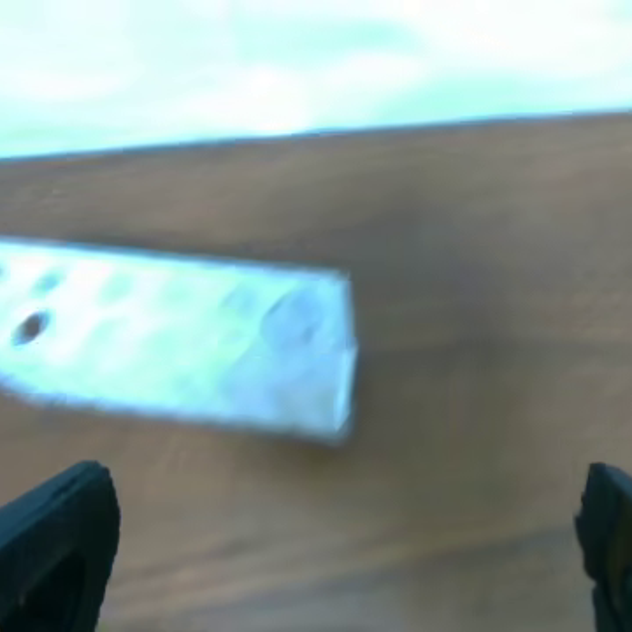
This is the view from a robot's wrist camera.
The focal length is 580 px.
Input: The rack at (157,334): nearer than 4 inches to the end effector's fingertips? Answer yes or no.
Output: No
